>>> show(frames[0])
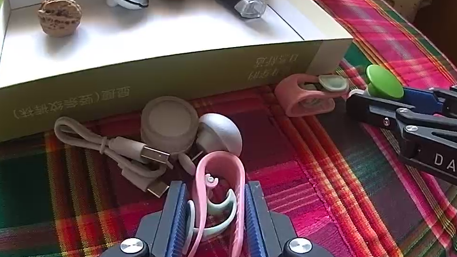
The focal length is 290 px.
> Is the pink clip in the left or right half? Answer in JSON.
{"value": "right"}
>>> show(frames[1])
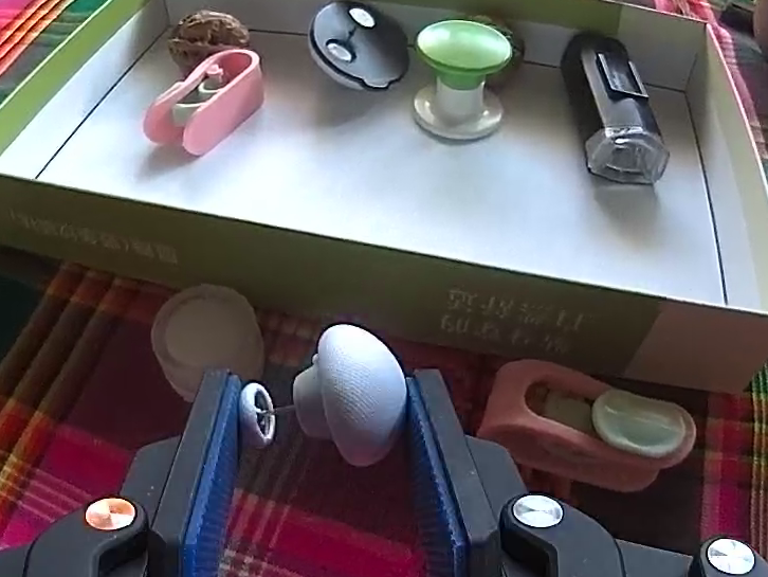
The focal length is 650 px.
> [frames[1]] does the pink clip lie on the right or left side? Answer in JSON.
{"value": "left"}
